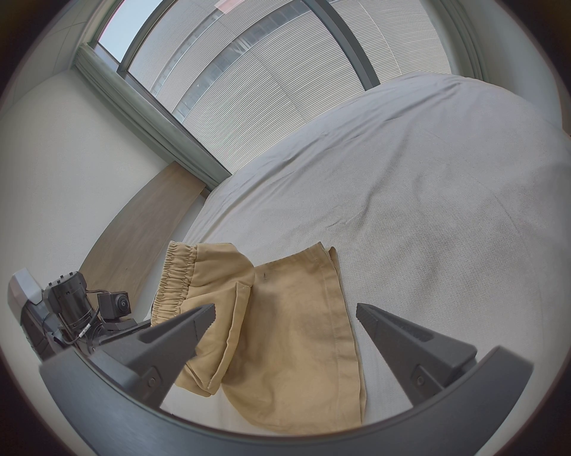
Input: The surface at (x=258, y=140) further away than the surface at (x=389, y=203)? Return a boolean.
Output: true
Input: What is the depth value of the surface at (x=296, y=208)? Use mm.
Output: Estimated at 366 millimeters.
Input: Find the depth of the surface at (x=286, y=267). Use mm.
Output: 263 millimeters from the camera.
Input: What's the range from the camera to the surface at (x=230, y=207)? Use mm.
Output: 661 millimeters from the camera.
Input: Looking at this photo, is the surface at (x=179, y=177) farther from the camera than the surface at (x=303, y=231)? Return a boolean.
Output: true
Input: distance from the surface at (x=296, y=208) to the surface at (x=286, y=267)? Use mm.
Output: roughly 157 millimeters
